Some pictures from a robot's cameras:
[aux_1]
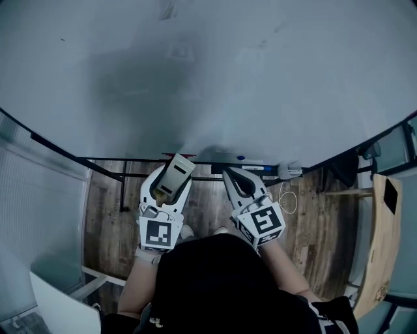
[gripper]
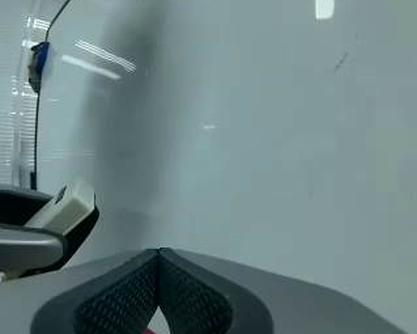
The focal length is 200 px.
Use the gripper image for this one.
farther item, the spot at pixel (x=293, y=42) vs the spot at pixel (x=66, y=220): The spot at pixel (x=293, y=42)
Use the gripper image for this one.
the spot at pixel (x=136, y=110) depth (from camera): 0.250 m
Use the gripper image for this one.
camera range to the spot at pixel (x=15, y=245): 0.095 m
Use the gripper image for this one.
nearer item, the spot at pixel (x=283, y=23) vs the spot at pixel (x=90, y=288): The spot at pixel (x=90, y=288)
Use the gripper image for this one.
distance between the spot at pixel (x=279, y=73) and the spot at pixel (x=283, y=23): 0.050 m
